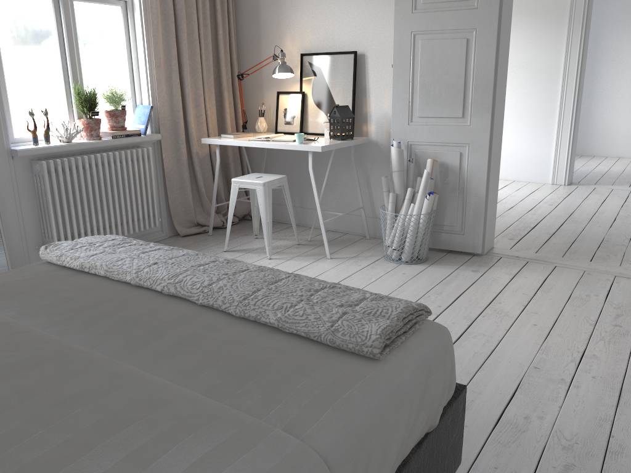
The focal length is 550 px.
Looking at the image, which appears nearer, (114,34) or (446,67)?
(446,67)

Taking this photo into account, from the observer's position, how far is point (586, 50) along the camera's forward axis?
19.5 ft

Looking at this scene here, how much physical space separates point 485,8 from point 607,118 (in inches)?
235

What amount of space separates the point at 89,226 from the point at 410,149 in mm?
2230

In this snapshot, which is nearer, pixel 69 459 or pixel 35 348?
pixel 69 459

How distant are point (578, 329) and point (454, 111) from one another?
1.62m

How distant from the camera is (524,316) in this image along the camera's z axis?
2.83 m

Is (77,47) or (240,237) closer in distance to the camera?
(77,47)

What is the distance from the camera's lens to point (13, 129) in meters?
3.38

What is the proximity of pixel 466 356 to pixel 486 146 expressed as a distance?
5.47 feet

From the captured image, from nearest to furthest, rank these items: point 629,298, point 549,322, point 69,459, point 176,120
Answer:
point 69,459 < point 549,322 < point 629,298 < point 176,120

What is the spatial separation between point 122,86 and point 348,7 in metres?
1.74

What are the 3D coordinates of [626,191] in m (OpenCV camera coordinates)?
(3.32, -0.46, 5.84)

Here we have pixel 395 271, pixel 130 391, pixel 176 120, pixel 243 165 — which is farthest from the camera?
pixel 243 165

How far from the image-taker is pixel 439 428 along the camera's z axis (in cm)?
146

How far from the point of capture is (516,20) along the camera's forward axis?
6.13 m

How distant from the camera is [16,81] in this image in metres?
3.35

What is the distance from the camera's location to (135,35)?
395 centimetres

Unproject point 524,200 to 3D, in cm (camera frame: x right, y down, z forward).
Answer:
(210, -34, 550)

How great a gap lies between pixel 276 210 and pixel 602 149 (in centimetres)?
609

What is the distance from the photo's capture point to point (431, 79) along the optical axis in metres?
3.62

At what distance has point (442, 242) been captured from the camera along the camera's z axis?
12.7ft

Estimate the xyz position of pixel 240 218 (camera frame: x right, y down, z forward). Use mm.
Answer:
(-663, -139, 4840)
